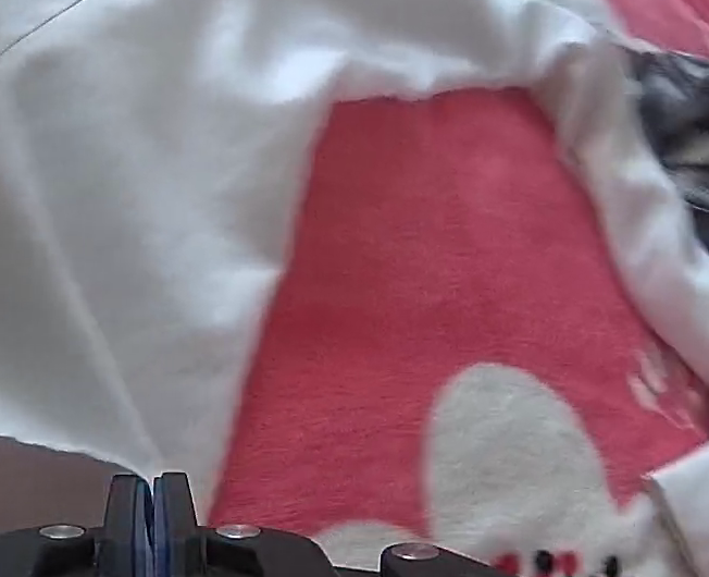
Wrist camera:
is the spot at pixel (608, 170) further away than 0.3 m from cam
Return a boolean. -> True
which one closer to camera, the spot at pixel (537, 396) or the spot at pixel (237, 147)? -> The spot at pixel (237, 147)
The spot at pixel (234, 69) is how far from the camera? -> 0.259 m
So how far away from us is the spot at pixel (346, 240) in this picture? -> 0.266 m
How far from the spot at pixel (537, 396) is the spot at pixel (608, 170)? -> 0.136 m
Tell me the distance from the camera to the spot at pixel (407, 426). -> 0.243 m
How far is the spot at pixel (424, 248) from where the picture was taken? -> 0.288 m
